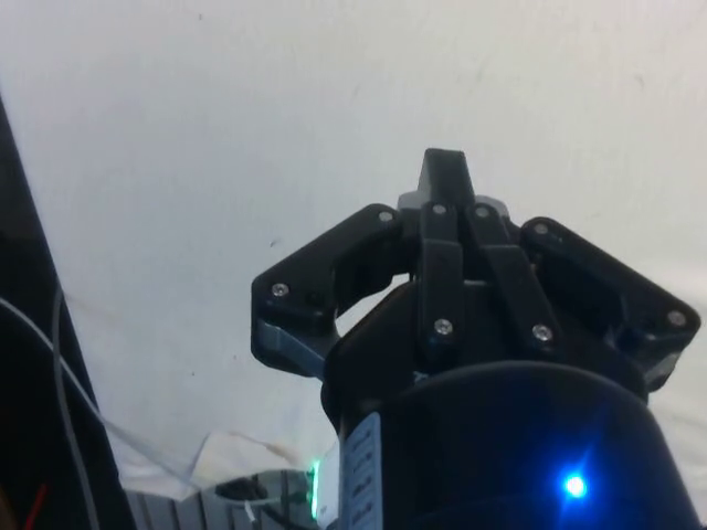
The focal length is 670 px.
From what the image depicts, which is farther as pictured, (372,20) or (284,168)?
(284,168)

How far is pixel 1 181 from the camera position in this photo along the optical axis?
63.3 centimetres

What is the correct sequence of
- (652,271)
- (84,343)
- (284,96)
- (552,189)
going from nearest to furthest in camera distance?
(284,96)
(552,189)
(652,271)
(84,343)

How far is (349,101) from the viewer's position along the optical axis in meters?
0.57

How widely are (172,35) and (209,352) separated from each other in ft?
1.17

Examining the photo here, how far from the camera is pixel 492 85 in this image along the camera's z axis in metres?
0.56

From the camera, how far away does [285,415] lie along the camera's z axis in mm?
826

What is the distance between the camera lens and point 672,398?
788 mm

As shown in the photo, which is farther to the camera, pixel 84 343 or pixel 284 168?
pixel 84 343

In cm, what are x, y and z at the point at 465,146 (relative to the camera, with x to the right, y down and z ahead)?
(9.7, -11.5, 59.2)

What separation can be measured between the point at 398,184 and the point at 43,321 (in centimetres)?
44.7

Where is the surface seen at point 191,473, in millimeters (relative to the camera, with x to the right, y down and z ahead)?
(-219, 263, 905)

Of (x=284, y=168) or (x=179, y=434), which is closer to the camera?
(x=284, y=168)

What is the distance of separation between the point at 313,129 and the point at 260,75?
0.208 feet

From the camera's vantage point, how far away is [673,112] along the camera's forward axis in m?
0.57

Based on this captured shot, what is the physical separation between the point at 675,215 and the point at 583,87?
6.48 inches

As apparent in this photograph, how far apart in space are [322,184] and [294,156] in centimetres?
3.8

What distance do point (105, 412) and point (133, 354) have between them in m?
0.12

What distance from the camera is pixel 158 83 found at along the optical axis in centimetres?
56.4

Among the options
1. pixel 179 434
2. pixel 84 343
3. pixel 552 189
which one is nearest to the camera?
pixel 552 189

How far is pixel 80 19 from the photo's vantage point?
0.53m

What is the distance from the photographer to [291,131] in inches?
23.13

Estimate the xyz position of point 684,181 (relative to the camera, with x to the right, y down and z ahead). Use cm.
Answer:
(29.4, -8.5, 60.7)
